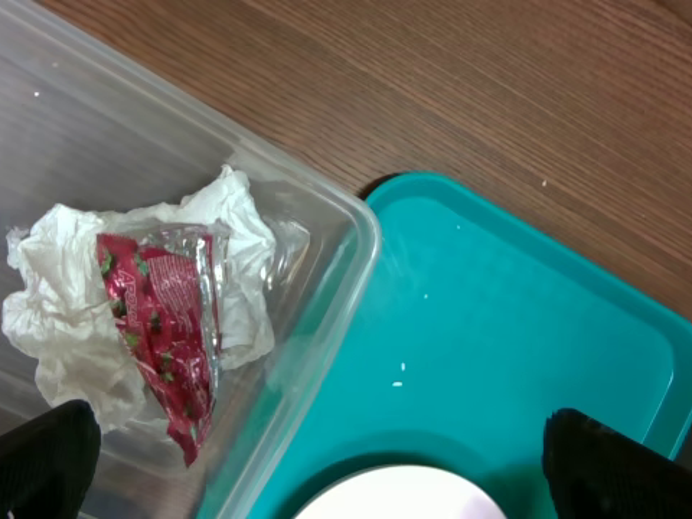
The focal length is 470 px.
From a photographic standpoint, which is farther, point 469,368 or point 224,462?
point 469,368

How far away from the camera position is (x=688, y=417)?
14.46 inches

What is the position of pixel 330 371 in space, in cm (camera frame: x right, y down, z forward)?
(-1.0, 7.4, 31.2)

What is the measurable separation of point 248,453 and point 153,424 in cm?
6.2

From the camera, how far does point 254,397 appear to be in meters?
0.293

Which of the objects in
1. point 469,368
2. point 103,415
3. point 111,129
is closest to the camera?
point 103,415

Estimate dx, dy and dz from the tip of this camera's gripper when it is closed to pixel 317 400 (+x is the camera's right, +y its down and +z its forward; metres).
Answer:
(-0.013, 0.059, 0.215)

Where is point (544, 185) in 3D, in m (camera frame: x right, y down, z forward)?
(0.144, -0.054, 0.348)

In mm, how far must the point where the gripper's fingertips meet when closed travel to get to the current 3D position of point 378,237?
123

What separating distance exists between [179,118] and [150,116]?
0.057ft

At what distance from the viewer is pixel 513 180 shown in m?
0.342

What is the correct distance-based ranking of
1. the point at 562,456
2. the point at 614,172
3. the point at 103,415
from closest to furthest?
the point at 562,456 → the point at 103,415 → the point at 614,172

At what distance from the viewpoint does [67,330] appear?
0.242 m

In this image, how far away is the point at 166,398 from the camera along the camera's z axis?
0.249 metres

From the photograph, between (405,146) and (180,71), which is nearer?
(180,71)

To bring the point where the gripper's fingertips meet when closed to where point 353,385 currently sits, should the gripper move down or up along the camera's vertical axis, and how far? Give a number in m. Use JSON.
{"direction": "down", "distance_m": 0.051}

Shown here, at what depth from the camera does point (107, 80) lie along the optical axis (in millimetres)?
271

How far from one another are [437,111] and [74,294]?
10.05 inches

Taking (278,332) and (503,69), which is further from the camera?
(503,69)

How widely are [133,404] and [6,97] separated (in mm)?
194

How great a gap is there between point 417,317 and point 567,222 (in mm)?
136

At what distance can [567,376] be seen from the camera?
355 millimetres

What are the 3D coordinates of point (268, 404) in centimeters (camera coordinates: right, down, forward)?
(-4.9, 9.1, 29.2)

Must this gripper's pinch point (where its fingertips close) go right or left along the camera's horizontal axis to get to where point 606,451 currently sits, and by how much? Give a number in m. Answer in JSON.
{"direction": "right", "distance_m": 0.048}

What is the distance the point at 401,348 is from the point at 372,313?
0.105 feet

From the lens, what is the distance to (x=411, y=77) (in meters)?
0.322

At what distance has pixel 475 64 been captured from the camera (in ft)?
1.090
